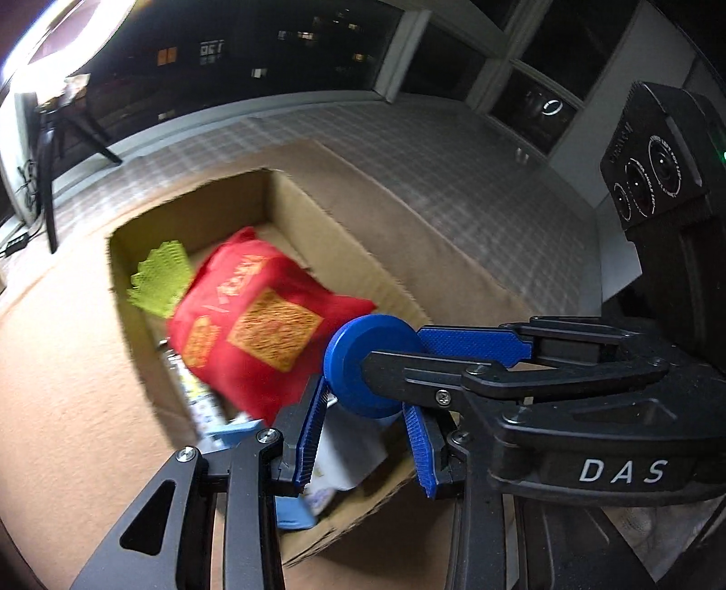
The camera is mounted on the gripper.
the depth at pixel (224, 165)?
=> 312 millimetres
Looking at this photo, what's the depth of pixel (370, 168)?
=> 395 millimetres
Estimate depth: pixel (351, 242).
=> 206 millimetres
